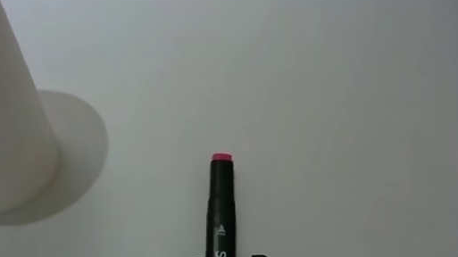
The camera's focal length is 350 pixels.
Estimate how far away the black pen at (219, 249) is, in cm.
16.3
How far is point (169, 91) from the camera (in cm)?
25.9
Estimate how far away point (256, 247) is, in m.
0.212
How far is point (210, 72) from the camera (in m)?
0.269
